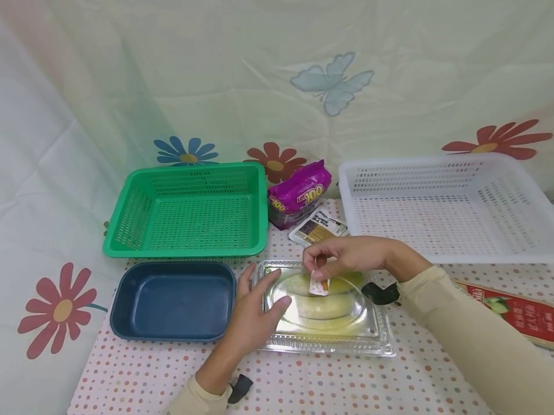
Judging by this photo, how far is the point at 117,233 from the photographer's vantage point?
581 millimetres

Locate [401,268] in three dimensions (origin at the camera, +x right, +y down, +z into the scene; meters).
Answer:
(0.174, 0.096, 0.418)

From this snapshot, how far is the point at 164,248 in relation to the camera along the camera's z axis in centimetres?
64.6

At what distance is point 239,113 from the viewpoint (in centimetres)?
51.8

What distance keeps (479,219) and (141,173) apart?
0.795 meters

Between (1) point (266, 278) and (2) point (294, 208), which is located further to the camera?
(2) point (294, 208)

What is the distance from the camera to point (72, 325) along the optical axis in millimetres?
474

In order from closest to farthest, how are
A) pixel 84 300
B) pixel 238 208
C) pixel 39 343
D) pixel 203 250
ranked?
pixel 39 343, pixel 84 300, pixel 203 250, pixel 238 208

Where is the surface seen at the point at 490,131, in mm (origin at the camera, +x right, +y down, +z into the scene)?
(396, -160, 583)

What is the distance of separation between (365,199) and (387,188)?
0.056 metres

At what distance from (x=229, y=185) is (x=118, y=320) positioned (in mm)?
426

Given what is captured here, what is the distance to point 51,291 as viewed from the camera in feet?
1.395

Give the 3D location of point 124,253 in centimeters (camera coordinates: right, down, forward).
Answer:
(-35.3, 12.0, 59.1)

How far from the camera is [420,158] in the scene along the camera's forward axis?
652 millimetres

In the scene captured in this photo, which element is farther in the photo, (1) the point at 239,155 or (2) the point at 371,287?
(1) the point at 239,155

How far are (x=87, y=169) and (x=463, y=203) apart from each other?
823 millimetres

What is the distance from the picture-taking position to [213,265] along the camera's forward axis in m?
0.631

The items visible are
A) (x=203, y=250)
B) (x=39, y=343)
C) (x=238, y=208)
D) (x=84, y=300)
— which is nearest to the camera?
(x=39, y=343)

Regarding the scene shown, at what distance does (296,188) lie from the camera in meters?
0.572

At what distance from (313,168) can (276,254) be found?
22.9cm

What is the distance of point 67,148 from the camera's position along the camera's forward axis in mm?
443

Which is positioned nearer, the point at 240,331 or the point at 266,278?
the point at 240,331

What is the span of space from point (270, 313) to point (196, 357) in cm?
20.1
